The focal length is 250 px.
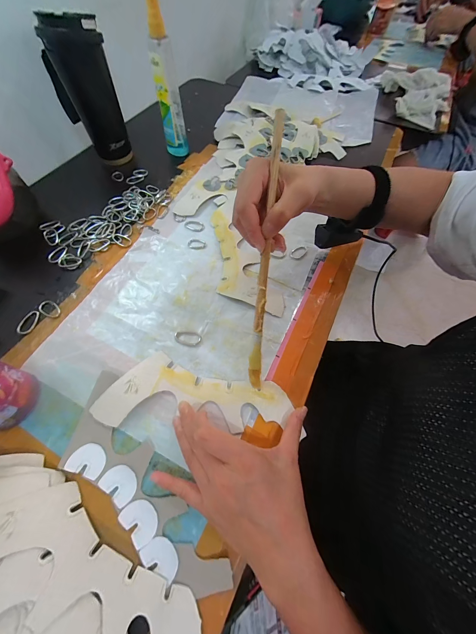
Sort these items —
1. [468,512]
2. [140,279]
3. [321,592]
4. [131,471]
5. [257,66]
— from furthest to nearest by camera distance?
[257,66] > [140,279] > [131,471] > [321,592] > [468,512]

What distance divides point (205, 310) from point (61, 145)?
464mm

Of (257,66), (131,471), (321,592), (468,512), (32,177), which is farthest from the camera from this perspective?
(257,66)

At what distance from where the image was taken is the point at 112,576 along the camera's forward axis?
22.2 centimetres

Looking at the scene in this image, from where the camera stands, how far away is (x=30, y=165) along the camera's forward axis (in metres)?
0.45

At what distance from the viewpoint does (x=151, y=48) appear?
0.40 metres

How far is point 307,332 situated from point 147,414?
220mm

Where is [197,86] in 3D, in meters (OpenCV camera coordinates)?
(-0.112, -0.639, 0.666)

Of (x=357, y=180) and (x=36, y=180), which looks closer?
(x=357, y=180)

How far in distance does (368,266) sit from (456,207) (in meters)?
1.19

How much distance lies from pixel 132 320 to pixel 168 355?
2.85 inches

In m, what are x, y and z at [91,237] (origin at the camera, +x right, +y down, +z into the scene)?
(-0.238, -0.131, 0.402)

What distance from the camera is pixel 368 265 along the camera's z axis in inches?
54.39

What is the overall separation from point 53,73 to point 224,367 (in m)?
0.54

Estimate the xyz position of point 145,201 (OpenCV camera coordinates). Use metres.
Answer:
(-0.167, -0.210, 0.444)

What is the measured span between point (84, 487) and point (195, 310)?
0.718 ft

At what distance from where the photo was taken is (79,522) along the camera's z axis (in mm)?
237

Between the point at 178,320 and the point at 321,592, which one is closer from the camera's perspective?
the point at 321,592

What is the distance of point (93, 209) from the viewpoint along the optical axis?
1.802 ft

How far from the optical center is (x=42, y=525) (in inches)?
8.80

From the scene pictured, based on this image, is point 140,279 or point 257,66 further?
point 257,66

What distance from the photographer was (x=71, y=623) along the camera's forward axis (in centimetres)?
20.0

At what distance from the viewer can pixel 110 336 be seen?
1.067 ft
